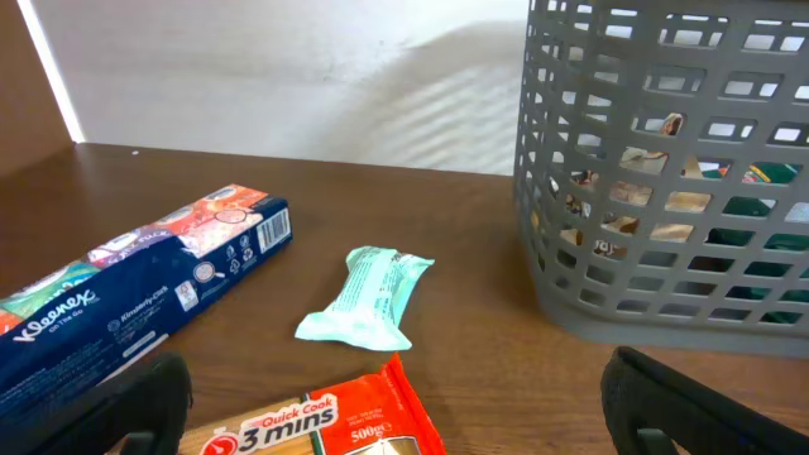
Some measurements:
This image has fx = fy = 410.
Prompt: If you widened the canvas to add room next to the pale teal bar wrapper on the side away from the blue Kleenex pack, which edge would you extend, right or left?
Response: right

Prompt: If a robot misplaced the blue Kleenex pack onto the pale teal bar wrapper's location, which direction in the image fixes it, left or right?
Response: left

